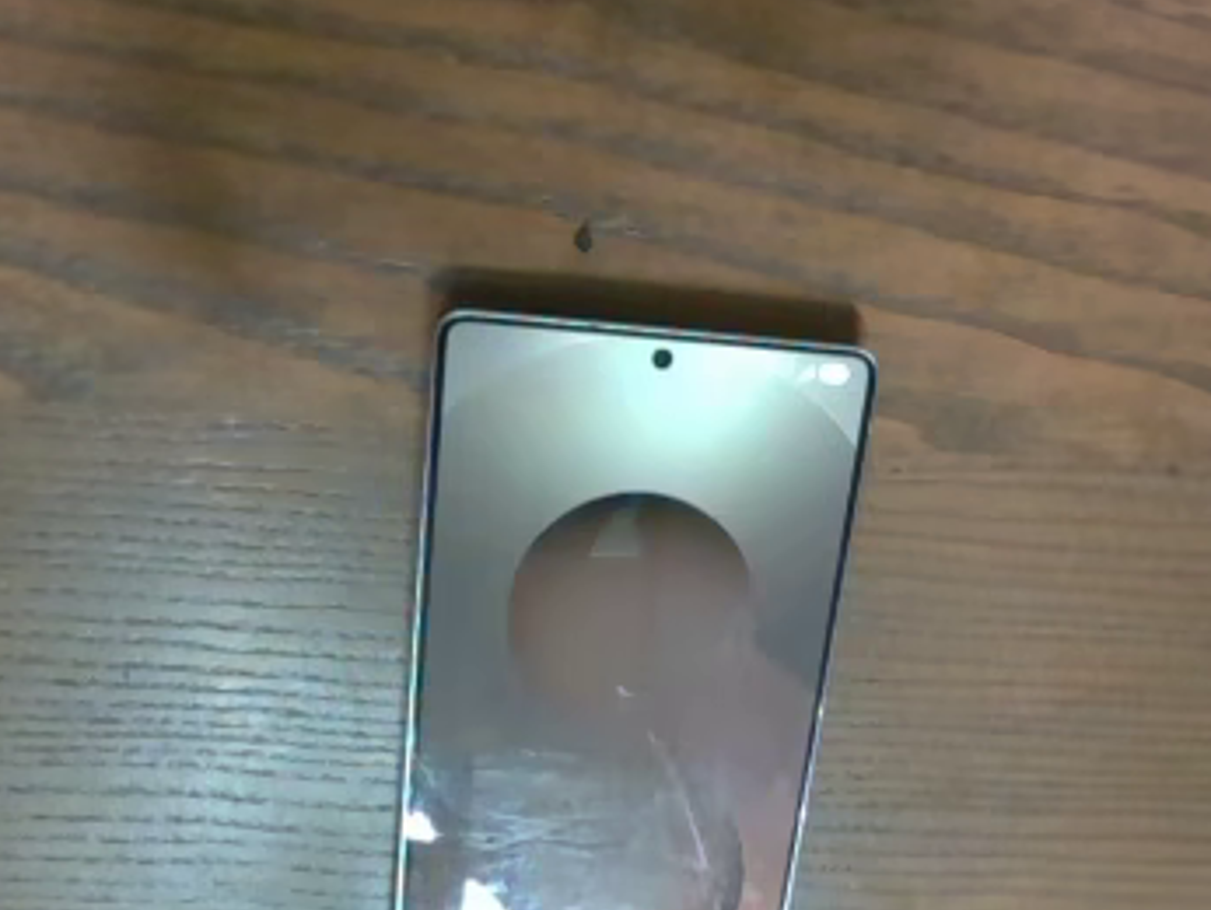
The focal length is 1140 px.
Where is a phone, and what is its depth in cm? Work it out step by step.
Position in the image: (638, 449)
Edges: (409, 710), (814, 744)
Apparent size = sqrt((814 - 409)^2 + (744 - 710)^2) = 406 px
Actual size: about 7.8 cm
Depth = focal length * actual size / apparent size = 1140 * 7.8 / 406 = 21.9 cm
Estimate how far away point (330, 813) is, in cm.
22.1
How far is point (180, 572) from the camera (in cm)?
20.4
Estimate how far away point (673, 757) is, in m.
0.220
